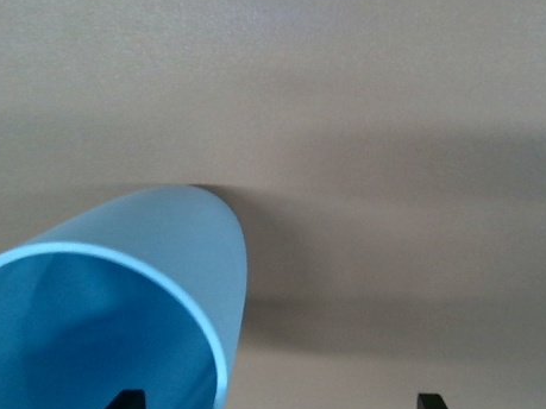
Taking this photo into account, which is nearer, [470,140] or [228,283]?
[228,283]

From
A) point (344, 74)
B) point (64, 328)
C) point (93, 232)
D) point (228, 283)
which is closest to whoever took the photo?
point (93, 232)

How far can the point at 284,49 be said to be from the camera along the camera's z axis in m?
0.201

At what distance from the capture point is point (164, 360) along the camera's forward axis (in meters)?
0.192

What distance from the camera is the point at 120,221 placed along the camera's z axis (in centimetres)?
14.5

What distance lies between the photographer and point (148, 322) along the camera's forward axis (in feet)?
0.685

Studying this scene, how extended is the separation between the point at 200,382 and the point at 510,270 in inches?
6.05

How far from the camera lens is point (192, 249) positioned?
0.483 feet

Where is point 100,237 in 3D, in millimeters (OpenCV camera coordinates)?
(-46, 9, 128)

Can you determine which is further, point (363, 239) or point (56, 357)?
point (363, 239)

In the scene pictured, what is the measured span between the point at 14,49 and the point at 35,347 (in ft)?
0.428

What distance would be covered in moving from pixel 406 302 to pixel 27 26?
212 mm

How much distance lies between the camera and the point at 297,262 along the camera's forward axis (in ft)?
0.738

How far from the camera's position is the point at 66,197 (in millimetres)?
230

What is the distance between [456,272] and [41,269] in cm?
17.9

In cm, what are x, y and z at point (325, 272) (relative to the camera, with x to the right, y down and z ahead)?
(2.6, 3.4, 22.5)

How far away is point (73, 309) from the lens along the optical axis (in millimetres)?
188

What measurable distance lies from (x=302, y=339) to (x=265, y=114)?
11.5cm

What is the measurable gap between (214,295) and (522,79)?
0.159m

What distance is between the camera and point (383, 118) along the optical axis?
203 millimetres

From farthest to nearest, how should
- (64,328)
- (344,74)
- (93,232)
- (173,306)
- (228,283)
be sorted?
(173,306) → (344,74) → (64,328) → (228,283) → (93,232)

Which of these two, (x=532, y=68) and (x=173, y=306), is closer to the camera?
(x=532, y=68)

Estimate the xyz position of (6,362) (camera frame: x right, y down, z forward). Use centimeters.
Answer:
(-8.5, 5.1, 15.1)
